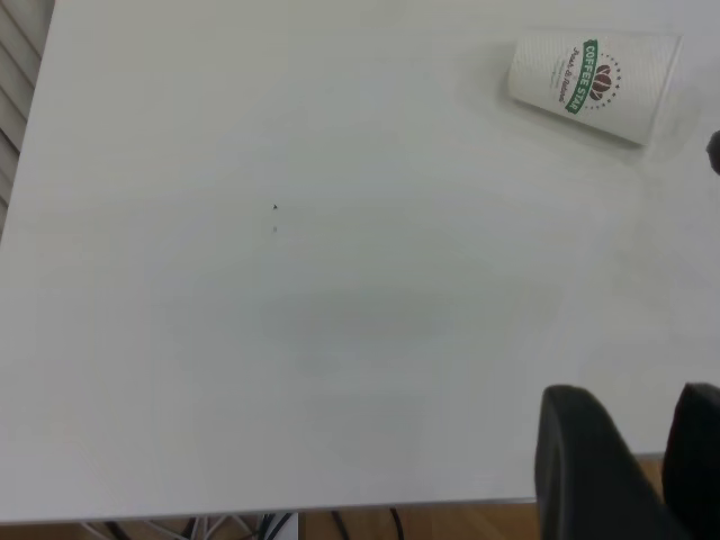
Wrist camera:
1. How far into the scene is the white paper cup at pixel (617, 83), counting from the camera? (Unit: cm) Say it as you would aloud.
fifty-two centimetres
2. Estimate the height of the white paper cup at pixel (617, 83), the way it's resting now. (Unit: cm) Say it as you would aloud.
eight centimetres
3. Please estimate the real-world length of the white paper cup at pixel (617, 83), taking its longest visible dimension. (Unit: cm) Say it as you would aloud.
thirteen centimetres
